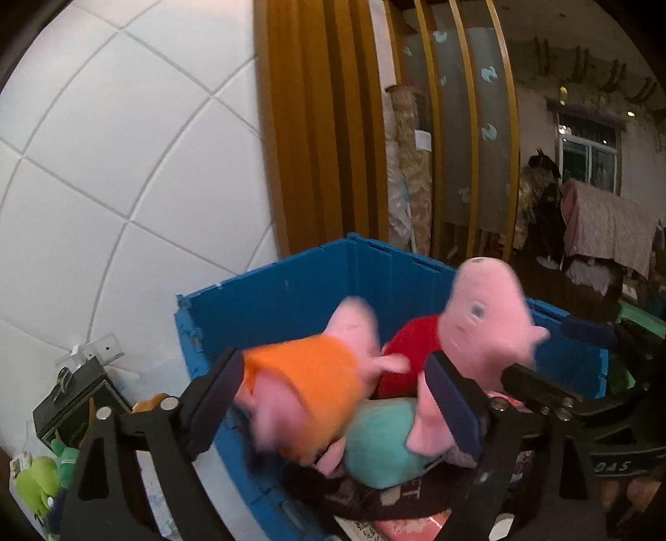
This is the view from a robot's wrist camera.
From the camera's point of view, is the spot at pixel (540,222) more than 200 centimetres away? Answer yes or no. Yes.
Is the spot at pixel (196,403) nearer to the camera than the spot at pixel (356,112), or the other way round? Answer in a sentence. Of the spot at pixel (196,403) and the spot at pixel (356,112), the one nearer the lens is the spot at pixel (196,403).
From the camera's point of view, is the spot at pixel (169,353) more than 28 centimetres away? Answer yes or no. Yes.
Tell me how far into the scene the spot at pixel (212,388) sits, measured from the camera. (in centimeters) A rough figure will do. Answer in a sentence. The spot at pixel (212,388) sits 8 centimetres from the camera.
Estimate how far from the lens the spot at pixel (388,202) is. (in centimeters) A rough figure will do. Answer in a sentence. Looking through the camera, the spot at pixel (388,202) is about 101 centimetres away.
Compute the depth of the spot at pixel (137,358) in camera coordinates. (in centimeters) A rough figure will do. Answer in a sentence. The depth at the spot at pixel (137,358) is 58 centimetres.
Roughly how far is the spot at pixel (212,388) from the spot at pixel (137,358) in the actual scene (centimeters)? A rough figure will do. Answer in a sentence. Taking depth into account, the spot at pixel (212,388) and the spot at pixel (137,358) are 75 centimetres apart.
